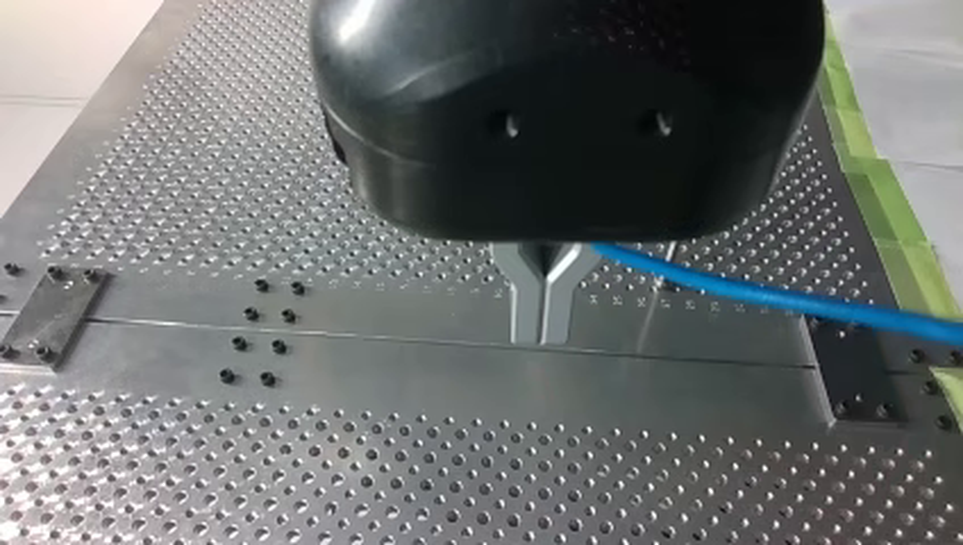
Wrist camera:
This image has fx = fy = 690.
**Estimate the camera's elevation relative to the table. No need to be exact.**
44 cm

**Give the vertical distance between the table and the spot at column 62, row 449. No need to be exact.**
0 cm

